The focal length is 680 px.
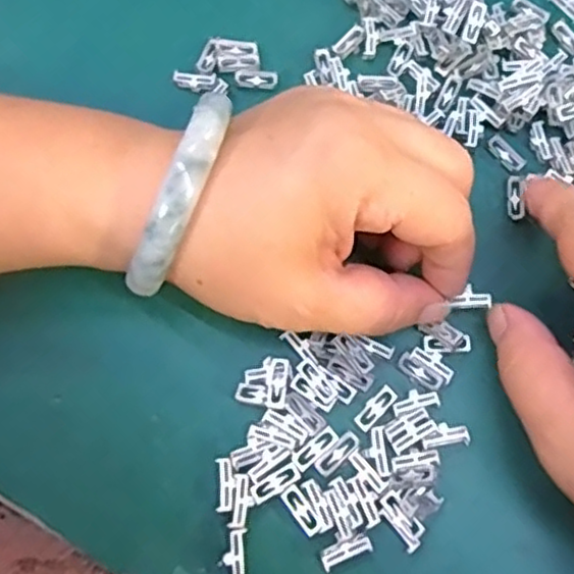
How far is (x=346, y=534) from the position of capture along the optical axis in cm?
23.0

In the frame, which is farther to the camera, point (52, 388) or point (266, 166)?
point (52, 388)

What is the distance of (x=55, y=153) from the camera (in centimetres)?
21.2

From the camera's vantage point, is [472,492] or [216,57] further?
[216,57]

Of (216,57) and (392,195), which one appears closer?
(392,195)

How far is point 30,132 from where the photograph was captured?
0.701 ft

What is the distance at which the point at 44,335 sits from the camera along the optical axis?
0.836 ft

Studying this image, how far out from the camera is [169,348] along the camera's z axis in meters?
0.25

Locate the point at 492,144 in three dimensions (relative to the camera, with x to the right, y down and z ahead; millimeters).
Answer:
(81, -56, 258)

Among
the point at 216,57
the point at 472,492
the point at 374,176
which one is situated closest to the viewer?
the point at 374,176

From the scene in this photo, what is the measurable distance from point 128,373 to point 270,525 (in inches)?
2.78

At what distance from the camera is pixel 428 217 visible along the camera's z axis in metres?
0.20

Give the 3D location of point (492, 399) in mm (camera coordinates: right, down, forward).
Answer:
(73, 39, 240)

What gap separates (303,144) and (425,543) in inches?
5.43

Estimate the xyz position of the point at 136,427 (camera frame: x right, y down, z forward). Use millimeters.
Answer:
(-50, 47, 247)

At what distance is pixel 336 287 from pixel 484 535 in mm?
98

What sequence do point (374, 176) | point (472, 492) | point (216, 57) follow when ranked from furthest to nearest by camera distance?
point (216, 57) → point (472, 492) → point (374, 176)

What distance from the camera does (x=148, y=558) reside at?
239 millimetres

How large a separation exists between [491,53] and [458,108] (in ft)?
0.09

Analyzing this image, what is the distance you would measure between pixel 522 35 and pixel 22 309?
21.6 cm

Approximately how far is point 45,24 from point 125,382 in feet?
0.51

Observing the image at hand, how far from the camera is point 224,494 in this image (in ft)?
0.77

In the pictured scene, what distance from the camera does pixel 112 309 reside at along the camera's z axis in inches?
10.07
